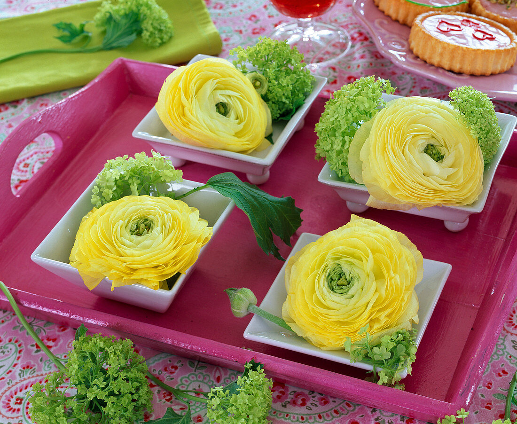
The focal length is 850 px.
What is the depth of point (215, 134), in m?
0.61
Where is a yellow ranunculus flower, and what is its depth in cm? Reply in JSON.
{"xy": [138, 241], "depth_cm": 52.9}
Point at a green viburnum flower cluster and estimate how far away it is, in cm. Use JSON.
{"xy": [348, 120], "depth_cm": 56.8}
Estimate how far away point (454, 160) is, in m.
0.56
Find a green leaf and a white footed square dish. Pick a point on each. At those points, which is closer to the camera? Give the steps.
Green leaf: at (261, 210), depth ≈ 57.4 cm
White footed square dish: at (340, 357), depth ≈ 50.7 cm
Compare the depths: 50.7 < 57.4
Closer to the camera: white footed square dish
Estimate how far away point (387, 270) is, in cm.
50.3
